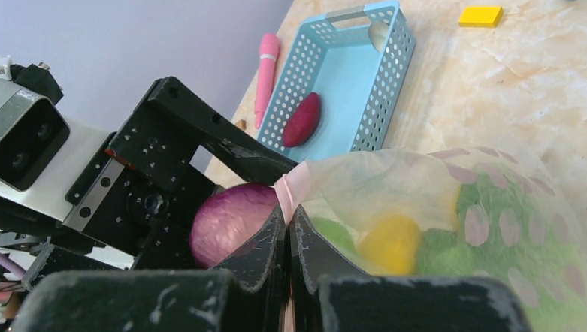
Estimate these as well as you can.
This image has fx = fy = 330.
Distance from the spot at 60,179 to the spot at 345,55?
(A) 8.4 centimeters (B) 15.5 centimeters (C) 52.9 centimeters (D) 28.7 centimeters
C
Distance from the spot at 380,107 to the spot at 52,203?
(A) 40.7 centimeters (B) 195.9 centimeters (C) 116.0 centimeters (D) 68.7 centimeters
A
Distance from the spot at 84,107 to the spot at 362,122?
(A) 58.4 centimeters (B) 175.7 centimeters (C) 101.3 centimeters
A
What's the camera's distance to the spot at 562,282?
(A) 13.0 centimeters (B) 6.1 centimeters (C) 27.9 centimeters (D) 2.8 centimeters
C
